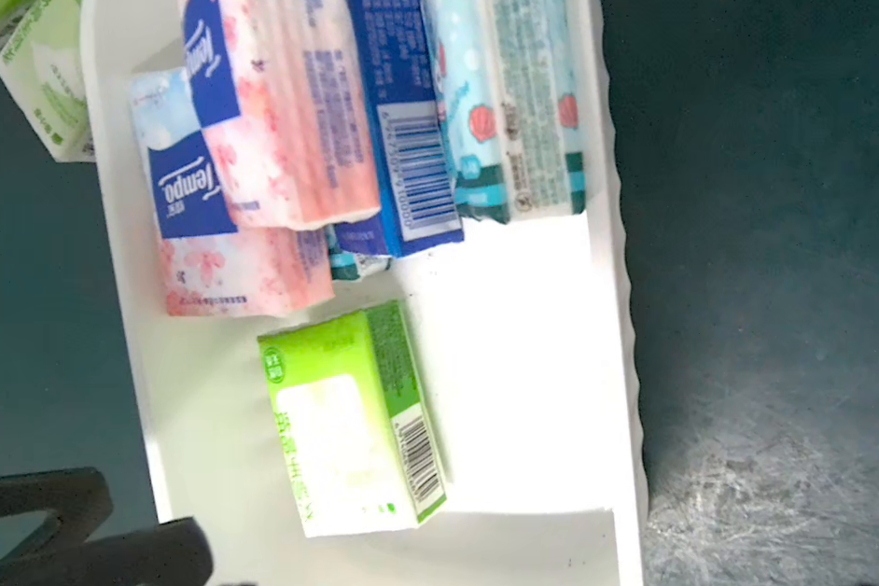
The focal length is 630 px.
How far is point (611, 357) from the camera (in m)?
0.16
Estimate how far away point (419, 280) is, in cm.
24.4
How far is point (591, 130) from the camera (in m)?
0.15
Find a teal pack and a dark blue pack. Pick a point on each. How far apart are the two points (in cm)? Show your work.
Teal pack: pixel (498, 37), depth ≈ 13.7 cm
Dark blue pack: pixel (400, 115), depth ≈ 17.8 cm
Gap across the image ≈ 3.0 cm
Depth gap = 17.8 - 13.7 = 4.1 cm
Straight-line distance = √(gap across the image² + depth gap²) = √(3.0² + 4.1²) = 5.1 cm
